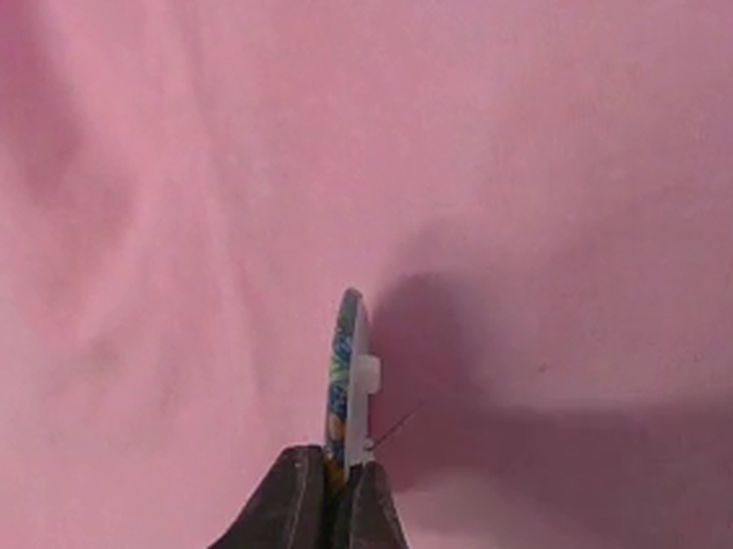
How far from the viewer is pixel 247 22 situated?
0.606ft

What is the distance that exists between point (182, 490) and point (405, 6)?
11.7 centimetres

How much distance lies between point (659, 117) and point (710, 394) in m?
0.037

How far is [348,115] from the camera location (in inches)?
6.77

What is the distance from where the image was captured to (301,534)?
0.352ft

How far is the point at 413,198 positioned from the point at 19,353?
129 millimetres

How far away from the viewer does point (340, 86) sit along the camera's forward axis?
0.172 metres

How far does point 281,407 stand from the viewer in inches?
7.67

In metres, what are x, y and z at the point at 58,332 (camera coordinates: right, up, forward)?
(-0.071, -0.014, 0.234)

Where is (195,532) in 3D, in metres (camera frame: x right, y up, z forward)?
(-0.038, -0.057, 0.221)

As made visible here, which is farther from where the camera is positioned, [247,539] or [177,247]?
[177,247]

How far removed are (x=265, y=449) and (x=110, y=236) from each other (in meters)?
0.060

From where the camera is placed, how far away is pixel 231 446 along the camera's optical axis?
0.207 m

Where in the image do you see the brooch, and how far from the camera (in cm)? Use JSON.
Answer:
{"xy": [350, 366], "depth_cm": 14.2}

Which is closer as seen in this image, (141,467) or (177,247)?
(177,247)

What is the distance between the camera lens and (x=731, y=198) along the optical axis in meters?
0.130

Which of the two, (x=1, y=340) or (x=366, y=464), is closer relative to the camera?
(x=366, y=464)

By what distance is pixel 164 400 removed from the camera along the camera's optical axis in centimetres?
22.1
